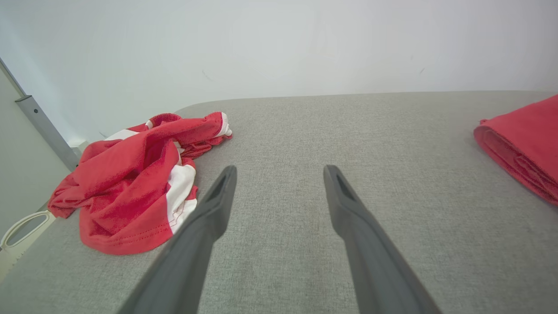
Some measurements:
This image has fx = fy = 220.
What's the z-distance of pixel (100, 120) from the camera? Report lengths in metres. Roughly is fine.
0.72 metres or so.

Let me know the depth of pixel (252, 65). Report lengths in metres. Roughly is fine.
Somewhere near 0.59 metres.

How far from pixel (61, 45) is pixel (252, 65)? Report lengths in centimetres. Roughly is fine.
Roughly 57 centimetres in a straight line.

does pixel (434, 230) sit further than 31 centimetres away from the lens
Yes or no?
No

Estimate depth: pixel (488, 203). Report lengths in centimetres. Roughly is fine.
I'd estimate 19 centimetres.

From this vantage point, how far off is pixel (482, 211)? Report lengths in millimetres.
Its depth is about 185 millimetres.

